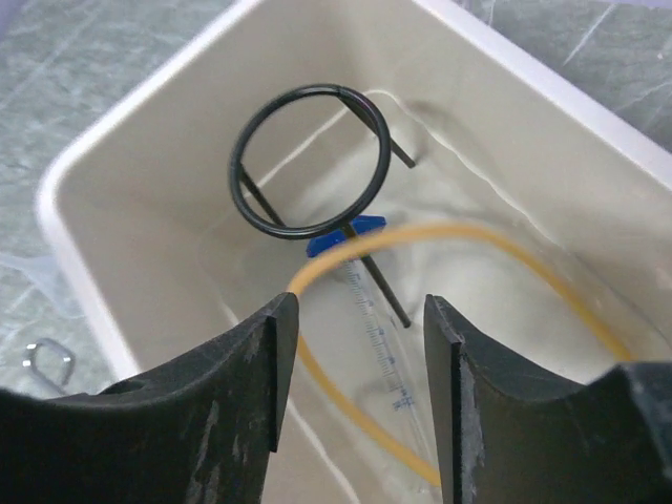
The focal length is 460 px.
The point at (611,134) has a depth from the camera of 0.157 m.
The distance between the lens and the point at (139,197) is 0.273 m.
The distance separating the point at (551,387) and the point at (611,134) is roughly 0.127 m.
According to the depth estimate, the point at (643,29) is 0.313 m from the camera.
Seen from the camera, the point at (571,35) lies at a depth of 0.331 m.
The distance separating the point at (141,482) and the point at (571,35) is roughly 0.392 m.
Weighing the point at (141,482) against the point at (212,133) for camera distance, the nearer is the point at (141,482).
